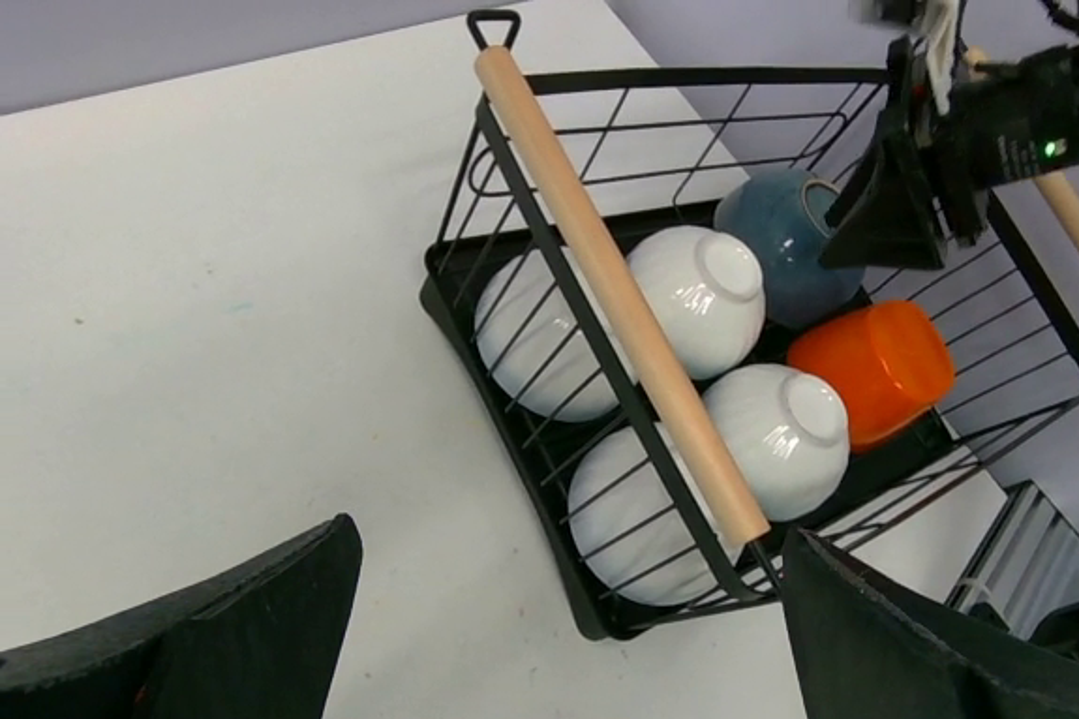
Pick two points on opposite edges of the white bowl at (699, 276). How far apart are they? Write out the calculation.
Actual size ~ 10.7 cm
Edges: (673, 228), (744, 358)
Size in the image = sqrt((744 - 673)**2 + (358 - 228)**2) = 148 px
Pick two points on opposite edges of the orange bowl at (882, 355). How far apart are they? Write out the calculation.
Actual size ~ 9.3 cm
Edges: (841, 317), (915, 417)
Size in the image = sqrt((915 - 841)**2 + (417 - 317)**2) = 124 px
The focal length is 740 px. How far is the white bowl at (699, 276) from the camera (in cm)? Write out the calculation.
Distance = focal length * actual size / size in the image = 740 * 10.7 / 148 = 53.5 cm
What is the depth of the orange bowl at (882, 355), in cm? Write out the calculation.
Distance = focal length * actual size / size in the image = 740 * 9.3 / 124 = 55.5 cm
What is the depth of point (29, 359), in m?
0.412
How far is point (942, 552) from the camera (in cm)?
68.8
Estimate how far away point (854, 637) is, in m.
0.106
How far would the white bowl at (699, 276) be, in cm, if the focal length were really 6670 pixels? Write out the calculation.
Distance = focal length * actual size / size in the image = 6670 * 10.7 / 148 = 482.2 cm
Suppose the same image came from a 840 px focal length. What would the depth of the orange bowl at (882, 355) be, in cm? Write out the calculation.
Distance = focal length * actual size / size in the image = 840 * 9.3 / 124 = 63.0 cm
